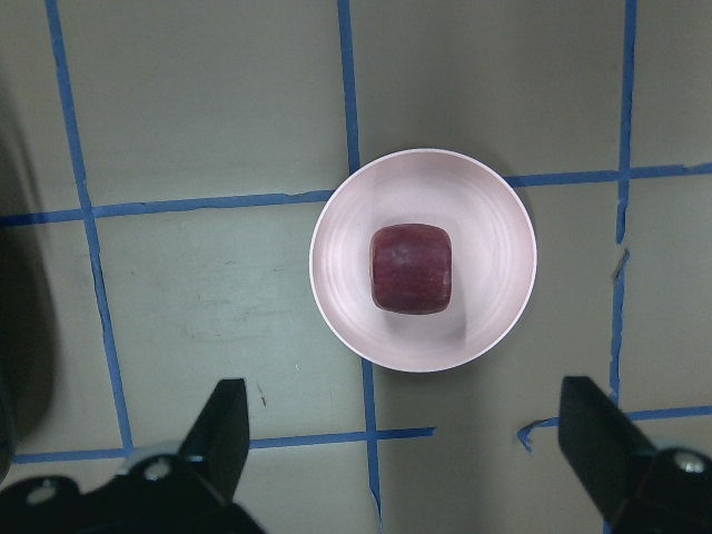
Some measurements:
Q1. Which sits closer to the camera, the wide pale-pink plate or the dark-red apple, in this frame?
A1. dark-red apple

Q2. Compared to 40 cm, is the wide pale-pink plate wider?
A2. No

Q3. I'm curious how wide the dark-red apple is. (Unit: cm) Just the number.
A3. 6.1

